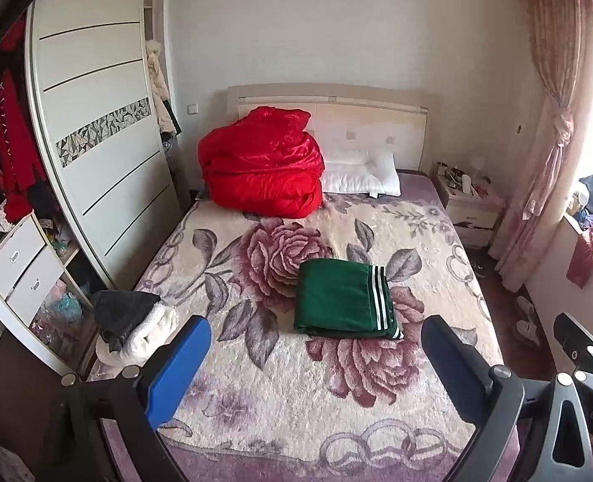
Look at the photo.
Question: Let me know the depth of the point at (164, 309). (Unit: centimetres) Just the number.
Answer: 79.8

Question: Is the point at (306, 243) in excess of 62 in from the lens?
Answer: no

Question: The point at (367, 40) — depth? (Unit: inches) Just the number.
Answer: 46.1

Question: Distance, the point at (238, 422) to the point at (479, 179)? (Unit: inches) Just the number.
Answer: 78.7

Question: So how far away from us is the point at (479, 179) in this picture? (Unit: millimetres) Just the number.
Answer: 1514

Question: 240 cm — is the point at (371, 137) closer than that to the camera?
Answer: yes

